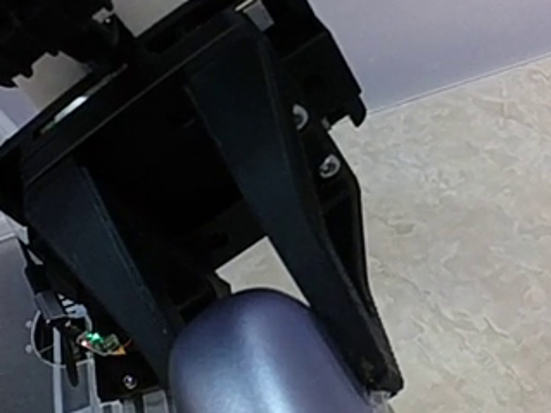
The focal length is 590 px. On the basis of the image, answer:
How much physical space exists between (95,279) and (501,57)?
2.418 feet

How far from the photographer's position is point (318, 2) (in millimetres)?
619

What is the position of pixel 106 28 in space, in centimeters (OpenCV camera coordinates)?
(-4.4, -4.4, 14.1)

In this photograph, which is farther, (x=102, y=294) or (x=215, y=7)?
(x=215, y=7)

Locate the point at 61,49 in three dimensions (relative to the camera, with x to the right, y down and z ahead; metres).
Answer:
(-0.043, -0.031, 0.110)

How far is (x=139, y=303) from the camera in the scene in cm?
11.6

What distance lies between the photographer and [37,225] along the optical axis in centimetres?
13.0

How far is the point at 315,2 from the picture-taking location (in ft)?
2.028

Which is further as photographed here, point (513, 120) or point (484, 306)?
point (513, 120)

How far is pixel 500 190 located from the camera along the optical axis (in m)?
0.560

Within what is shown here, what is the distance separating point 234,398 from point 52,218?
68 millimetres

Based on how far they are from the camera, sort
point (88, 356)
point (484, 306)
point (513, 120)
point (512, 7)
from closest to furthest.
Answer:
point (484, 306) → point (88, 356) → point (513, 120) → point (512, 7)

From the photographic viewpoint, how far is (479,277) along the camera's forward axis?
50.0 cm

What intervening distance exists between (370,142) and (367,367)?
0.561 m

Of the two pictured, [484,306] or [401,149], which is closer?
[484,306]

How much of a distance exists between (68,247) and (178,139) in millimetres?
39

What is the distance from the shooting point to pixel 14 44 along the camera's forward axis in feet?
0.335

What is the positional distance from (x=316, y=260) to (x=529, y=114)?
23.43 inches

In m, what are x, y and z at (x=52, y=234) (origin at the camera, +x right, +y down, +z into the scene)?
(-0.050, 0.007, 0.128)

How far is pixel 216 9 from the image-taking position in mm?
145

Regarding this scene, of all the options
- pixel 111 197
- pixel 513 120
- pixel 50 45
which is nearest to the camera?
pixel 50 45

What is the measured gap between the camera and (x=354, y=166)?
62.8cm

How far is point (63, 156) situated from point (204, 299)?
0.178 ft
